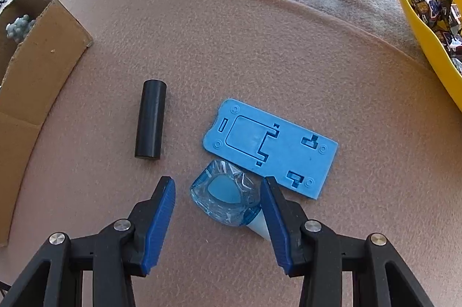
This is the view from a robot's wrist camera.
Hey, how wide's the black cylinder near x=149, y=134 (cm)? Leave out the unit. 1.6
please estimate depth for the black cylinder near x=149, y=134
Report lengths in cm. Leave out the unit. 13.7
